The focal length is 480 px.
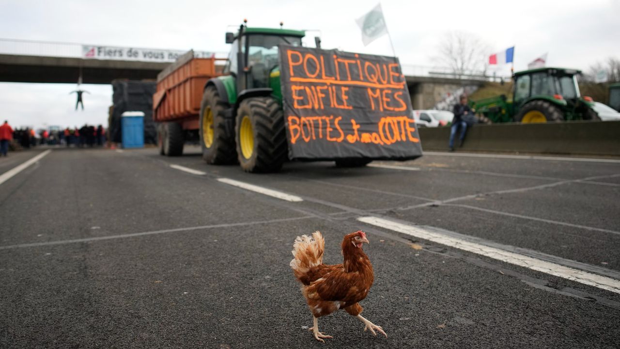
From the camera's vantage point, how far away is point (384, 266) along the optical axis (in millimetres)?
3373

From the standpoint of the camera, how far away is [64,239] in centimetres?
436

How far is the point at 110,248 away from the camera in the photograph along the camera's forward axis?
4.04m

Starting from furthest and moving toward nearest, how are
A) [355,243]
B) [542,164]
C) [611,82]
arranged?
[611,82] > [542,164] > [355,243]

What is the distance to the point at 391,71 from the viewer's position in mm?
9977

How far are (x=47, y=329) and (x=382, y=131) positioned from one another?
25.2 feet

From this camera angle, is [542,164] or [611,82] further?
[611,82]

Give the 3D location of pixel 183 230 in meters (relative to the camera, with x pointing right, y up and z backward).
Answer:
(-1.23, -0.54, -4.66)

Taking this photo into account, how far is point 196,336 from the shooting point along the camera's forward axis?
236 cm

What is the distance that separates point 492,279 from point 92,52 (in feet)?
143

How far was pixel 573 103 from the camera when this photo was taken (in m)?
16.7

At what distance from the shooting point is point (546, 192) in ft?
21.8

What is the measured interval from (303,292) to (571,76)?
1808 cm

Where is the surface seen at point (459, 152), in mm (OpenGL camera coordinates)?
(4908, 706, -15711)

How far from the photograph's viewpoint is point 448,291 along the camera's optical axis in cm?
289

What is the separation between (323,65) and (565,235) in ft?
19.9

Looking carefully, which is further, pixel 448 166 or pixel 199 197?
pixel 448 166

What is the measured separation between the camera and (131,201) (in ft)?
21.3

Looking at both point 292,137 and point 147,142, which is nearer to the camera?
point 292,137

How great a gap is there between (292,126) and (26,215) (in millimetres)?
4411

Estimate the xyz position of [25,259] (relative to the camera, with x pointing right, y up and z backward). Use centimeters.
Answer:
(-222, -66, -374)

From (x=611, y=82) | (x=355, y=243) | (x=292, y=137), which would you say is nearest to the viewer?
(x=355, y=243)

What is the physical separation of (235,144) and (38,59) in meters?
33.6
